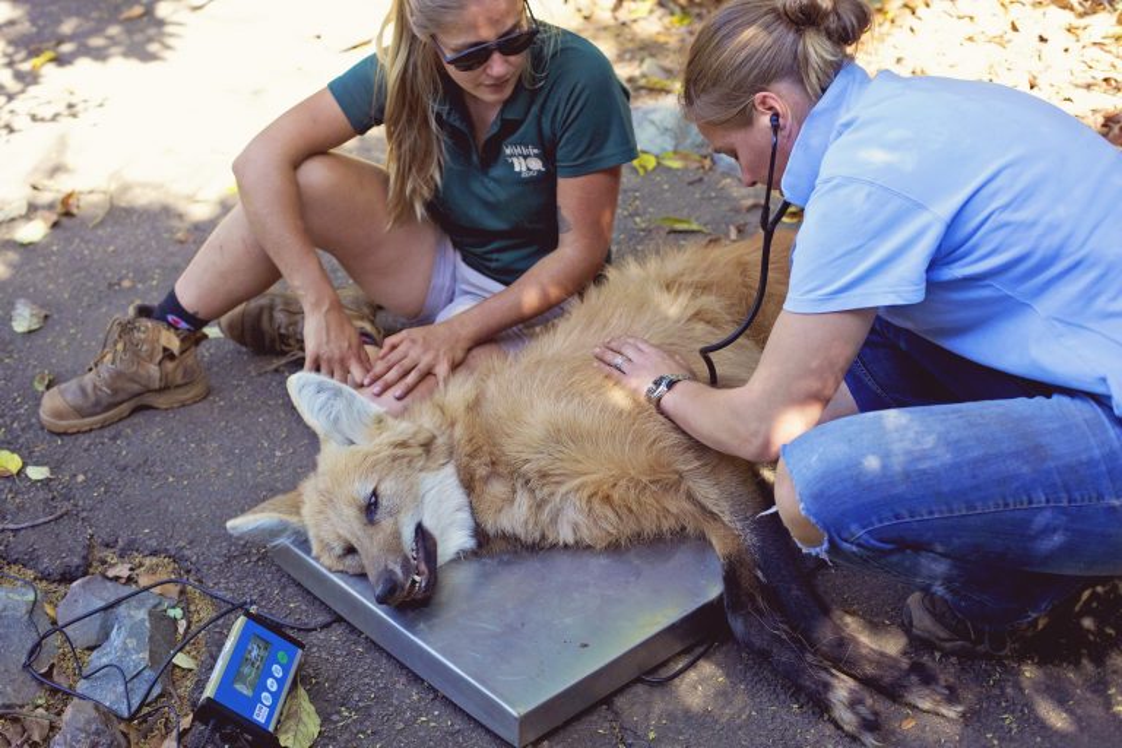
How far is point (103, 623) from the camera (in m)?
3.303
